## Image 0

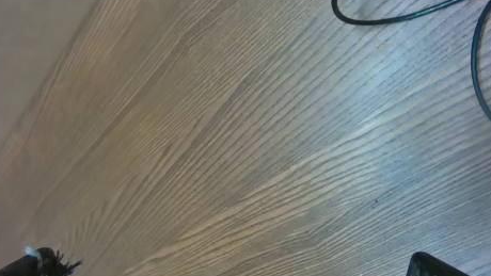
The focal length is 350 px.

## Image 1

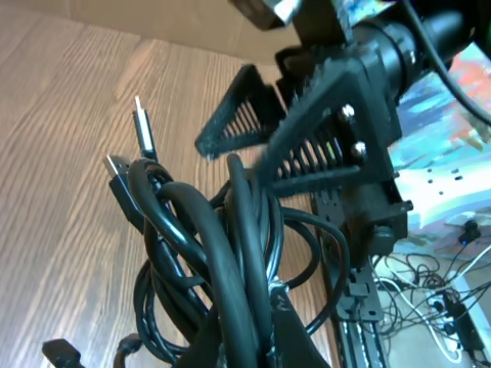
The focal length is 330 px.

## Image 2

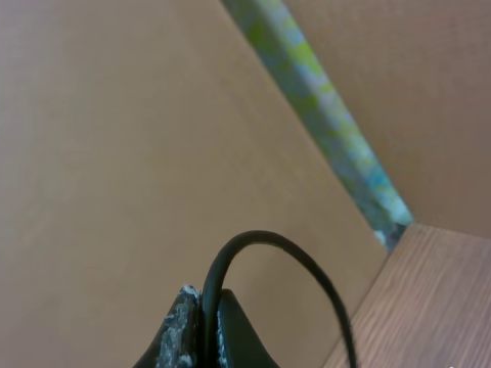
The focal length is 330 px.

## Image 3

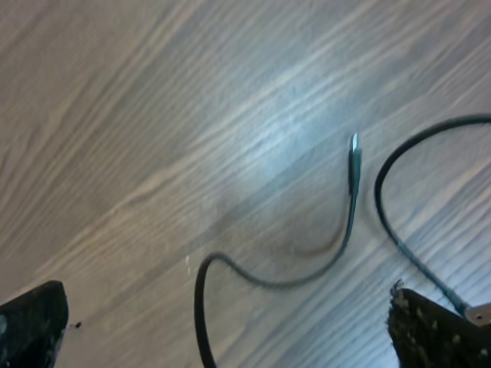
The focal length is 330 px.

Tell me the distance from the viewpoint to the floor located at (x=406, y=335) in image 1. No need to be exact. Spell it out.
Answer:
One thousand three hundred twenty-four millimetres
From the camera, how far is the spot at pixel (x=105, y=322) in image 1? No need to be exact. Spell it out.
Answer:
Three hundred eighty-six millimetres
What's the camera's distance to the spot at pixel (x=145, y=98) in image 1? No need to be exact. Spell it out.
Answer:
Six hundred fifty-five millimetres
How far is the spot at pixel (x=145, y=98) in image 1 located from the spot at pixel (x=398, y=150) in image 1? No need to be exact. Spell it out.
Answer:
Eight hundred fifty millimetres
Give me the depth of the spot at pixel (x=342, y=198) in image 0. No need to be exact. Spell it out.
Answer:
Three hundred eighty-three millimetres
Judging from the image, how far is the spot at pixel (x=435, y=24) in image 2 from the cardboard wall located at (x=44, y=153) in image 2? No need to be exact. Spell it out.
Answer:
Three hundred seventy-one millimetres
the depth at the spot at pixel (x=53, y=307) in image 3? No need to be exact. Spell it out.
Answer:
Eighty-six millimetres
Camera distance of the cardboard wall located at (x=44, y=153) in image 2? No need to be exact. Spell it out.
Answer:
Two hundred eighty-six millimetres
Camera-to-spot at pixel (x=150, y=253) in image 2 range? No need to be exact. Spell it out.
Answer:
Three hundred forty-six millimetres
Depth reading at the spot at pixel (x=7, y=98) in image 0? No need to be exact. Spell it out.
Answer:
Six hundred twenty-three millimetres
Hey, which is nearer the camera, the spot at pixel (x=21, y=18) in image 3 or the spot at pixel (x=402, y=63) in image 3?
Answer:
The spot at pixel (x=402, y=63) in image 3
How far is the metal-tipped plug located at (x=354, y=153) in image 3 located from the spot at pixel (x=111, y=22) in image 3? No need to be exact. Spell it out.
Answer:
Two hundred sixty-three millimetres
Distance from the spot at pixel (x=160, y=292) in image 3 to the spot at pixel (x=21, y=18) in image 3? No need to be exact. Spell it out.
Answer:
Three hundred twenty millimetres
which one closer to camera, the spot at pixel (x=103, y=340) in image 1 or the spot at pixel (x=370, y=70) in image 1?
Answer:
The spot at pixel (x=370, y=70) in image 1
